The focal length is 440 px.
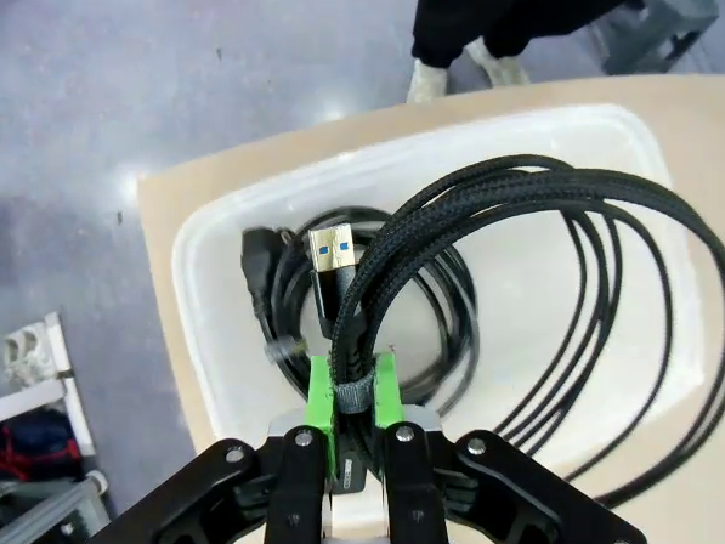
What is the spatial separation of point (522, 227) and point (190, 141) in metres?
1.198

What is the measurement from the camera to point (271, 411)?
313 millimetres

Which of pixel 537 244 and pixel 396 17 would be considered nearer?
pixel 537 244

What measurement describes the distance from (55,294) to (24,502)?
0.778 metres

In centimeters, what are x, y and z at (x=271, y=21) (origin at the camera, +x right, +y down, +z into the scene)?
(-29.7, -82.8, 126.8)

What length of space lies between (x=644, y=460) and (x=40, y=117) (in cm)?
195.3

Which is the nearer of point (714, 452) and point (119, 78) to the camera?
point (714, 452)

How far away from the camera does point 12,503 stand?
1068mm

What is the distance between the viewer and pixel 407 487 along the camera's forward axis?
3.47 inches

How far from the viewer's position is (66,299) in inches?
50.02

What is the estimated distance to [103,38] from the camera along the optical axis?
1.292 meters

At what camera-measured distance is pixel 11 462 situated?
1.096 meters

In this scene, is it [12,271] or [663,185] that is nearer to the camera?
[663,185]

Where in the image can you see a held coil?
(551, 220)

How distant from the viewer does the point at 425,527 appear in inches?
3.01

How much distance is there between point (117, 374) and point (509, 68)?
1.562 metres

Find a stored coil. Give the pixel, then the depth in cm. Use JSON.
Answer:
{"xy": [273, 306], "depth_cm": 27.3}

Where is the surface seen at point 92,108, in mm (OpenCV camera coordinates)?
(-957, -585, 1285)

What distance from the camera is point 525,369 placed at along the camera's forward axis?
0.352 meters

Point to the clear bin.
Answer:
(200, 293)
